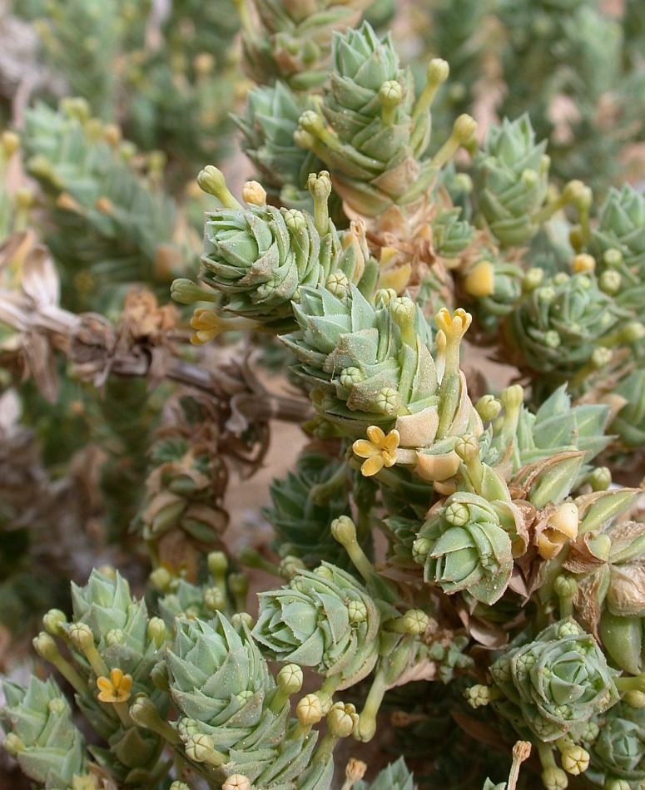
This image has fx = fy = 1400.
### Which is further into the scene, the leaf rosette near (512, 180) or the spot at pixel (617, 605)?
a. the spot at pixel (617, 605)
b. the leaf rosette near (512, 180)
b.

### How far away from the viewer does the yellow flower near (377, 450) sit?
a. 13 centimetres
b. 28 centimetres
c. 40 centimetres
d. 19 centimetres
a.

### What's the distance from my viewpoint to the spot at pixel (280, 103)?
a. 25 centimetres
b. 17 centimetres
c. 11 centimetres
b.

### Could you tell me how far apart the leaf rosette near (512, 180) and the yellow flower near (377, 450) really are?
a. 3 centimetres
b. 5 centimetres
c. 18 centimetres
d. 10 centimetres
b.

### Work out which of the spot at pixel (511, 290) and the succulent plant near (268, 257) is closer to the camera.
a. the spot at pixel (511, 290)
b. the succulent plant near (268, 257)
b.

